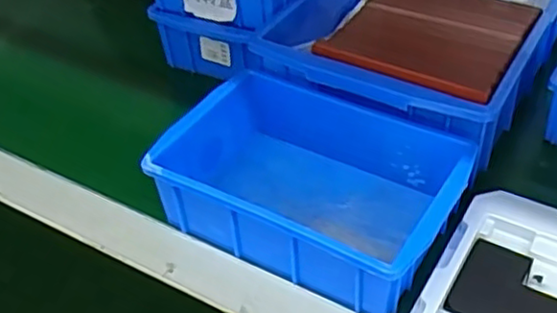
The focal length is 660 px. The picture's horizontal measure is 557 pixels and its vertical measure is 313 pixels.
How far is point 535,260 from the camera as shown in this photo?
0.442m

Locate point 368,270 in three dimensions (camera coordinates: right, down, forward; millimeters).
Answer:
(54, 68, 394)

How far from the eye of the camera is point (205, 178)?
525 mm

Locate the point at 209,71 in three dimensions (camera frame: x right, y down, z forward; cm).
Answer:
(-6.7, -8.3, 66.2)

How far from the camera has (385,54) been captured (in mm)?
564

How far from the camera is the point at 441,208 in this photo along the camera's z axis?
0.420 m

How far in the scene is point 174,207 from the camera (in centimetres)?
48.7

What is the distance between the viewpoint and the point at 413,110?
49.6cm

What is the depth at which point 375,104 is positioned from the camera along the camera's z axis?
1.658 ft

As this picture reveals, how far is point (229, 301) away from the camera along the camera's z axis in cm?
44.6

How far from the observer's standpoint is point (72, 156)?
1334mm

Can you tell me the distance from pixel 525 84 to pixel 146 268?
36.4cm

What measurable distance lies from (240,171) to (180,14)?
0.178 metres

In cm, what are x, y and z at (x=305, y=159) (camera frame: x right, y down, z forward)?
(2.2, 0.3, 53.8)
